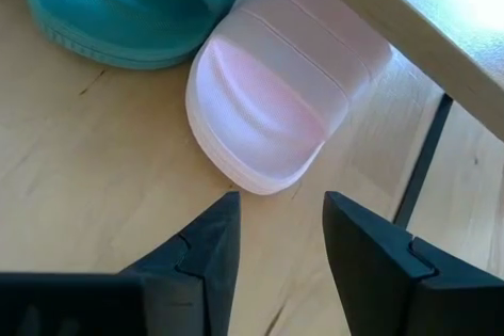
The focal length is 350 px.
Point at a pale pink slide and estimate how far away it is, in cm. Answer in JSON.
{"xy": [292, 54], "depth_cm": 19.9}
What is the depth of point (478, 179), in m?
0.29
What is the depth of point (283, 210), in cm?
21.4
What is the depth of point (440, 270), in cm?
6.0
